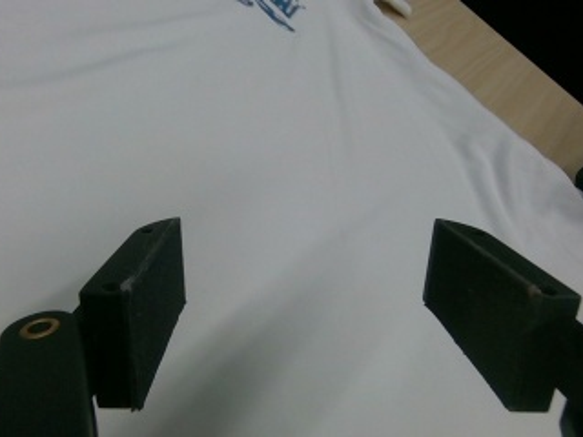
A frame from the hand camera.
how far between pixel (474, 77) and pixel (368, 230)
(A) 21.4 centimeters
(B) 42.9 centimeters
(A)

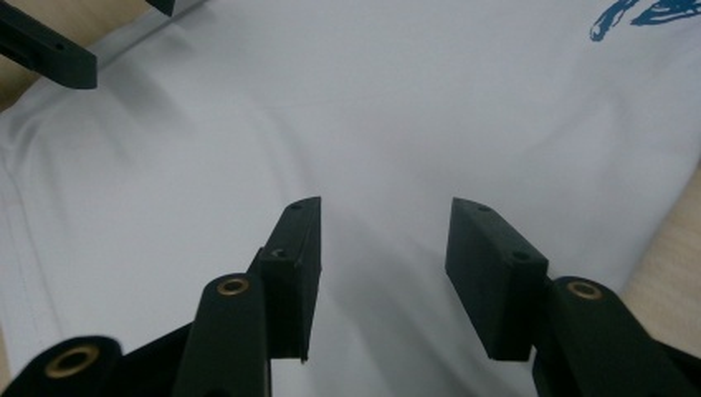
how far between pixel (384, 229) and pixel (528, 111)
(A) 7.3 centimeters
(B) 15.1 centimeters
(A)

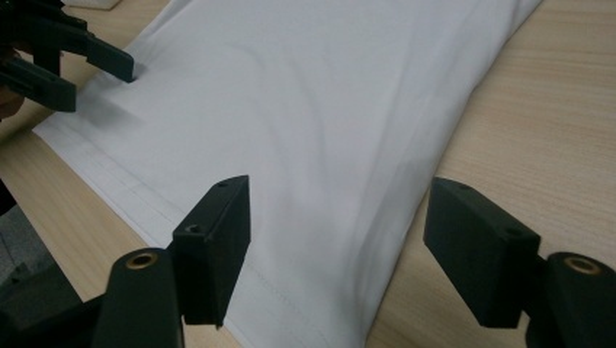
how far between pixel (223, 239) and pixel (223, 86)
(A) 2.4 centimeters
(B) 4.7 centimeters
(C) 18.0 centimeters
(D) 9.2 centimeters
(C)

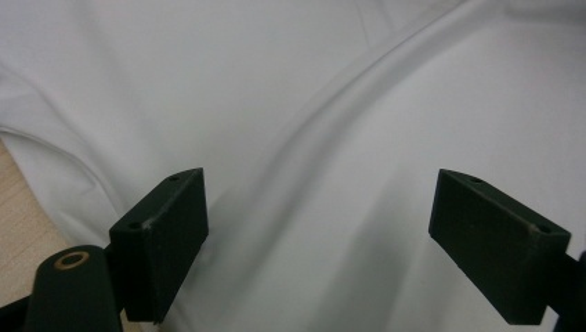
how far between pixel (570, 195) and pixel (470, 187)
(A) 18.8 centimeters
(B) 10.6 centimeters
(B)

